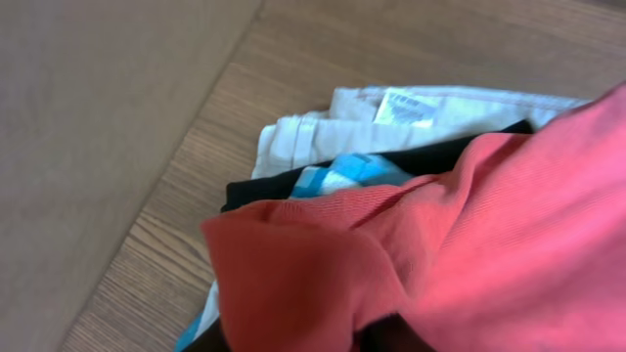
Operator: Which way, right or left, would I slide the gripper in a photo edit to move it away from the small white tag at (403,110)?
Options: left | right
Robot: left
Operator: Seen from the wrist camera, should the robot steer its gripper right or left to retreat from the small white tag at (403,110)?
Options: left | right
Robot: left
